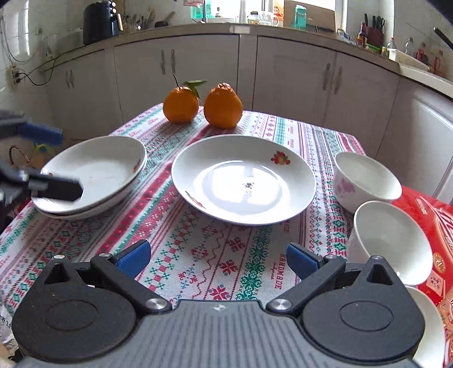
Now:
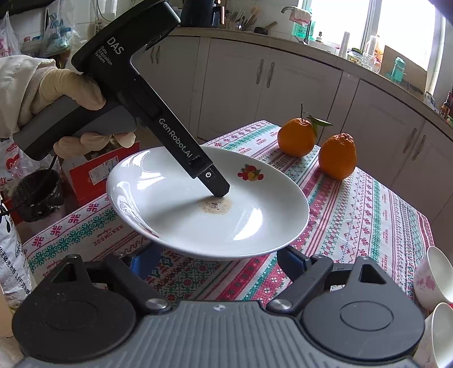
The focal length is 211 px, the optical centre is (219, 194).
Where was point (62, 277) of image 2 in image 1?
on the gripper
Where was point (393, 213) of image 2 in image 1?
[302, 139]
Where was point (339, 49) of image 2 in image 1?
[239, 17]
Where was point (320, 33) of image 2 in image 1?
[218, 8]
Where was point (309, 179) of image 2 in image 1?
[196, 136]
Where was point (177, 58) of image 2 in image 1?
[89, 76]
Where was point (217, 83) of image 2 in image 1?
[129, 86]
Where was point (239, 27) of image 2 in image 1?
[139, 28]
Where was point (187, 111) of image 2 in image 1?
[111, 122]
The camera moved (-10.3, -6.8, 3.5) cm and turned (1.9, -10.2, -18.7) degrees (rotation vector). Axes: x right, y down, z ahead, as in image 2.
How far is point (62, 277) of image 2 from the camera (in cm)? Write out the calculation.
Match in image 1: it moves with the camera, so can't triangulate
Estimated depth ≈ 6.4 cm
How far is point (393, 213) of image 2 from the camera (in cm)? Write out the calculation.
Match in image 1: (302, 139)
Lens distortion: too large to triangulate
Estimated depth ≈ 33.8 cm
